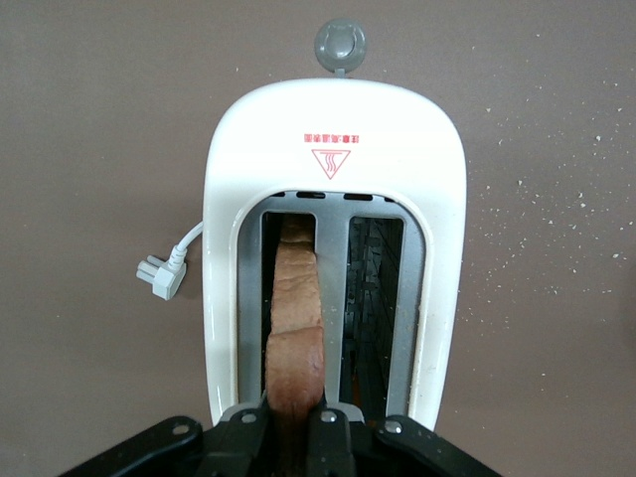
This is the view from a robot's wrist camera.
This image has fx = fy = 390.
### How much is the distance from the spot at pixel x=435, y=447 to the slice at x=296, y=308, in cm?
~6.4 cm.

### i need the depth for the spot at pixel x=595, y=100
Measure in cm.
~31.0 cm.

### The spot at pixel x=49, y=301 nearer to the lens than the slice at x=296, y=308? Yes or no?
No.

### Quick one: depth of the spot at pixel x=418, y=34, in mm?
~305 mm.

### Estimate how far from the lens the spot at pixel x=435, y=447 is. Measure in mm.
~102 mm.

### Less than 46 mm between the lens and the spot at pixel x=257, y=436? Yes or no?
No.

